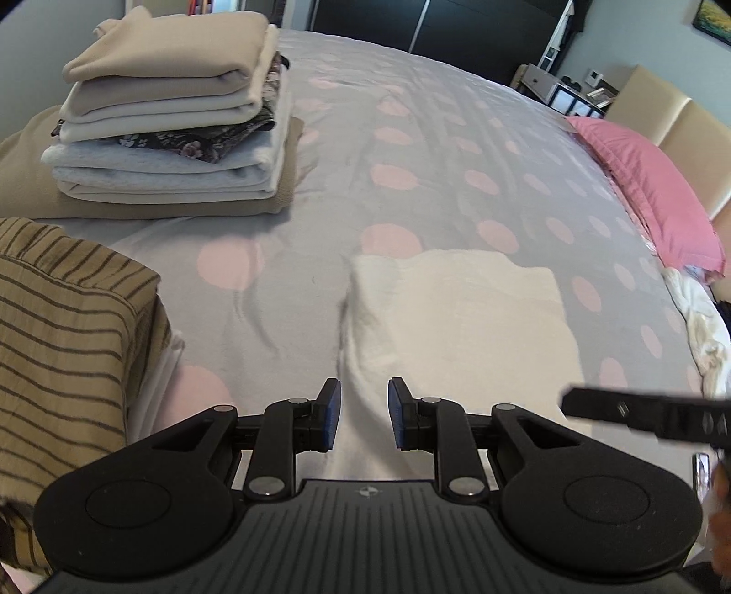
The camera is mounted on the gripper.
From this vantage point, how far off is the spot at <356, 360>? 28.8 centimeters
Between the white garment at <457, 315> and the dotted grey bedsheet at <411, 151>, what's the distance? 35.9 centimeters
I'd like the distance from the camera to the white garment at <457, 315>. 32.9 centimeters
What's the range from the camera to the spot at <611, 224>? 67.4 centimeters
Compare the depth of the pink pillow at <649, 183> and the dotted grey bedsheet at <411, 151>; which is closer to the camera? the dotted grey bedsheet
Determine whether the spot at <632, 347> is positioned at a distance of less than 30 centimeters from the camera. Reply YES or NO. NO
